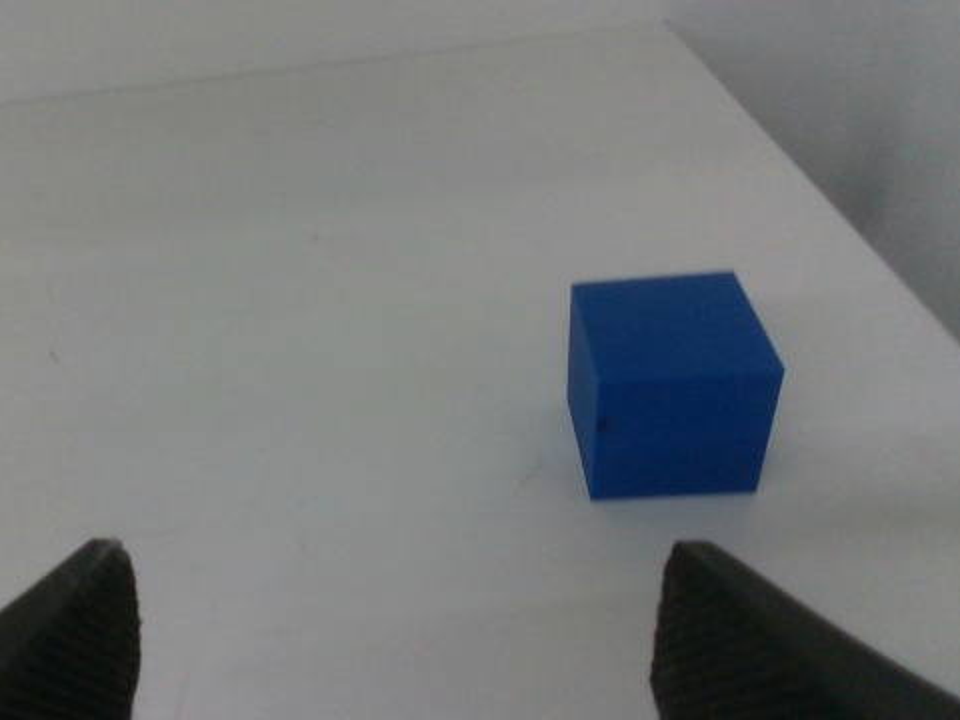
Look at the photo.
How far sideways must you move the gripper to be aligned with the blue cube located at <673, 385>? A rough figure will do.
My estimate is 8 cm right.
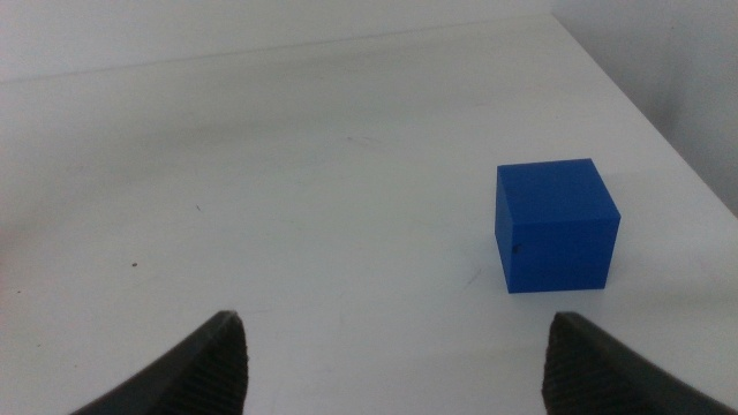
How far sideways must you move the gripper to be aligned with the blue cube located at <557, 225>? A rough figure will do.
My estimate is 8 cm right.
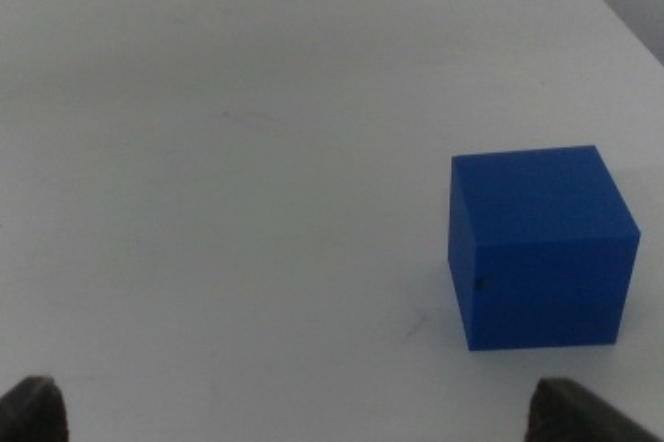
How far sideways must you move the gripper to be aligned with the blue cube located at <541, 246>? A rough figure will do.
My estimate is 8 cm right.
